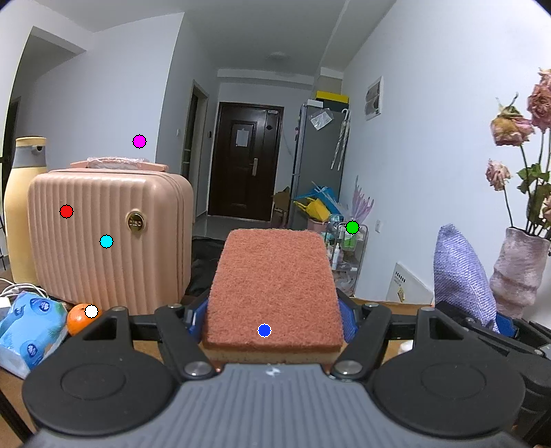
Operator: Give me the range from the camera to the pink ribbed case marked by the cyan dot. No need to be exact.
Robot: 32 centimetres
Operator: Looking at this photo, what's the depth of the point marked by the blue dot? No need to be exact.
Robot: 11 centimetres
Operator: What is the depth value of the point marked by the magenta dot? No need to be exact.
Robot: 231 centimetres
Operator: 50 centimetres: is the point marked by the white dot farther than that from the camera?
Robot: no
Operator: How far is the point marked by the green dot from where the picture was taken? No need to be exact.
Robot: 194 centimetres
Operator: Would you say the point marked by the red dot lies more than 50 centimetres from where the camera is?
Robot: no
